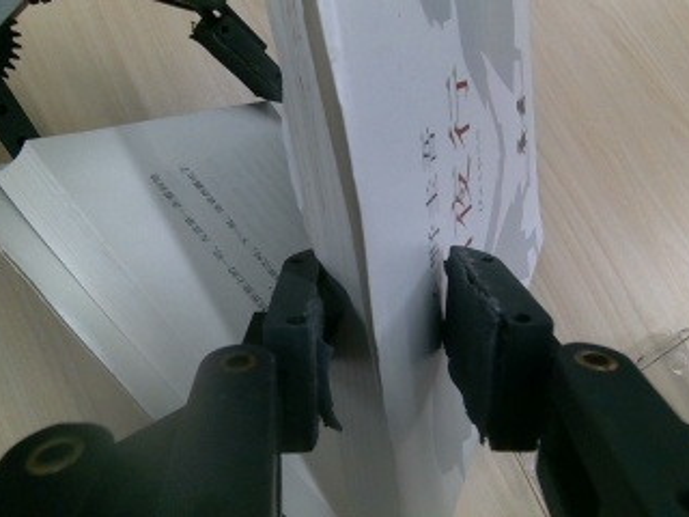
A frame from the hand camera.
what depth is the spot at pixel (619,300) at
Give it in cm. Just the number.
30.1
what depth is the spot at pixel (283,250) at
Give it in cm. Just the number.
16.2
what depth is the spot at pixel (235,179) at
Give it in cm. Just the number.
16.7
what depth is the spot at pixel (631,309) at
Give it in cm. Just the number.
30.1
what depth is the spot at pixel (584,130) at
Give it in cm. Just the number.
32.8
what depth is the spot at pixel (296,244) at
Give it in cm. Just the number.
16.6
